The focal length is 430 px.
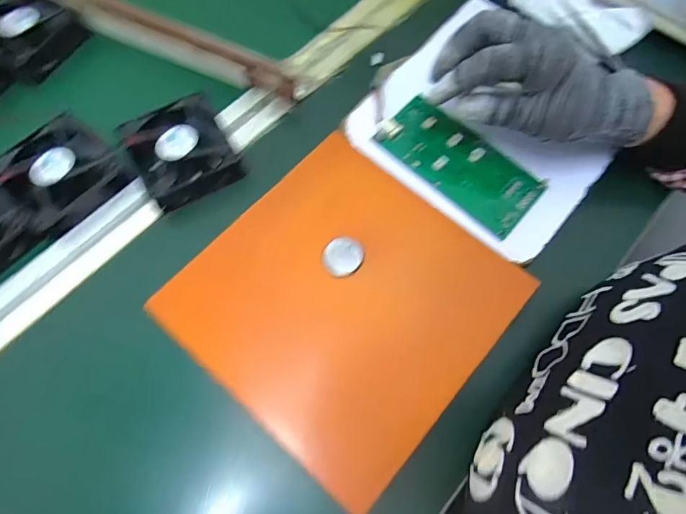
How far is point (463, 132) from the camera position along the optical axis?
1.169ft

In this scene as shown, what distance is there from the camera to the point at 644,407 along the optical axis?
0.20 m

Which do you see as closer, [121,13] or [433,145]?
[433,145]

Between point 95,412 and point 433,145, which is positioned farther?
point 95,412

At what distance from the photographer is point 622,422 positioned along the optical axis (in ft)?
0.66

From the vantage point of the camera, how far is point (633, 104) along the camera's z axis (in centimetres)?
31.0

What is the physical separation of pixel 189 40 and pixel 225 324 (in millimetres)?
277

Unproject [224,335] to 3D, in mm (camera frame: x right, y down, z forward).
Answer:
(-81, 53, 296)

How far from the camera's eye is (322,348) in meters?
0.31

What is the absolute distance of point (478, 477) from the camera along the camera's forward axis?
244 mm

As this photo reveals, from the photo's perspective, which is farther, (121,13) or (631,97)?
(121,13)

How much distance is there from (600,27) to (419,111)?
21.3cm

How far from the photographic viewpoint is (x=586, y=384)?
229mm

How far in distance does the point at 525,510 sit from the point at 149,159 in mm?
354

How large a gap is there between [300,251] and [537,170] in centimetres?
22.5

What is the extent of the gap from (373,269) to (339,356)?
68 mm

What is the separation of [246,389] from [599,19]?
463 mm

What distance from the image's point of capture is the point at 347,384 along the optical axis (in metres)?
0.30

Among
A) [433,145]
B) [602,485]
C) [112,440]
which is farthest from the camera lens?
[112,440]

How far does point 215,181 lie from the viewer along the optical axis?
0.35m

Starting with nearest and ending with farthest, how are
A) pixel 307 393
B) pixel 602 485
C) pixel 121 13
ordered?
pixel 602 485, pixel 307 393, pixel 121 13

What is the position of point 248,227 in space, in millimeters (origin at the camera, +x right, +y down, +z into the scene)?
(-70, -22, 325)

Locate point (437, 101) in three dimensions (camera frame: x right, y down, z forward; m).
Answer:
(0.071, -0.118, 0.327)
